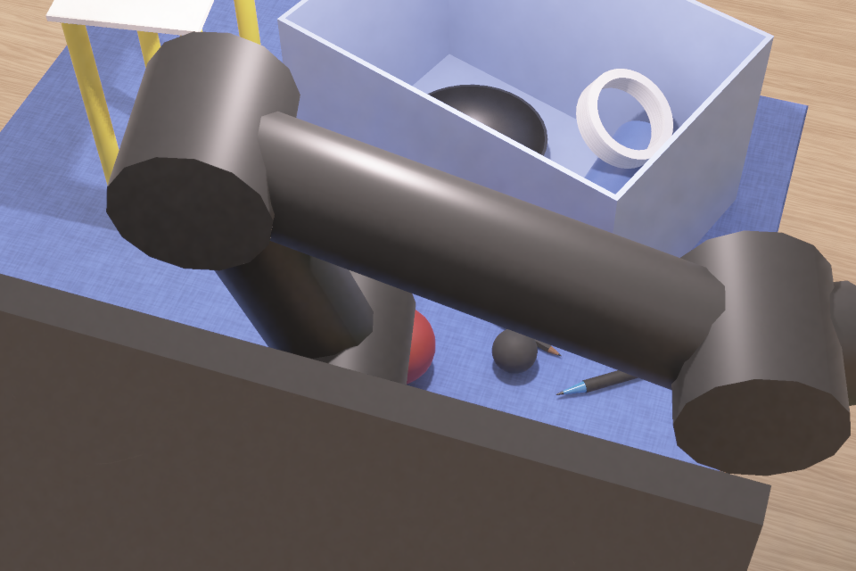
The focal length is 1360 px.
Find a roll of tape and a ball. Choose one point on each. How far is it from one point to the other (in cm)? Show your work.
Roll of tape: pixel (646, 98), depth ≈ 134.7 cm
Ball: pixel (514, 351), depth ≈ 125.5 cm
Gap across the image ≈ 28.1 cm
Depth gap = 134.7 − 125.5 = 9.2 cm
Total distance = √(gap across the image² + depth gap²) = √(28.1² + 9.2²) = 29.6 cm
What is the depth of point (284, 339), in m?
0.998
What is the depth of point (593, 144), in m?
1.308
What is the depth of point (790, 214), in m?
2.464
